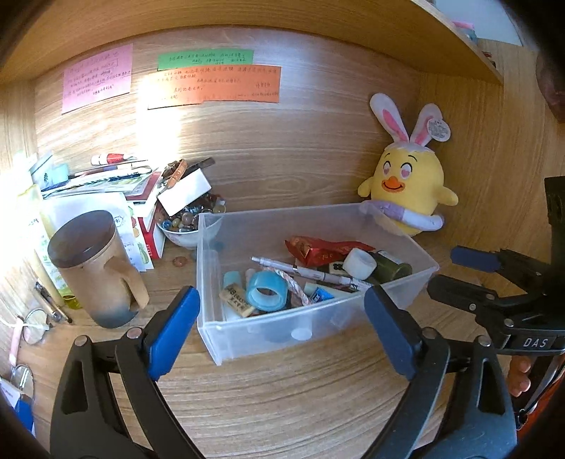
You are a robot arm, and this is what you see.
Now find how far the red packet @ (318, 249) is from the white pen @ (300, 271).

About 0.038 meters apart.

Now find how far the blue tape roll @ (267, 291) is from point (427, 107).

About 0.449 meters apart.

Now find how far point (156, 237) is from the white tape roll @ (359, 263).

About 0.272 meters apart.

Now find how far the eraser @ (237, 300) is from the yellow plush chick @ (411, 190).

About 0.313 meters apart.

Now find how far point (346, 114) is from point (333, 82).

About 0.067 meters apart.

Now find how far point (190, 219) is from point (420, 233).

About 0.438 meters apart.

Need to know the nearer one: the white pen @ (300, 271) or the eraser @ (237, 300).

The eraser is closer to the camera.

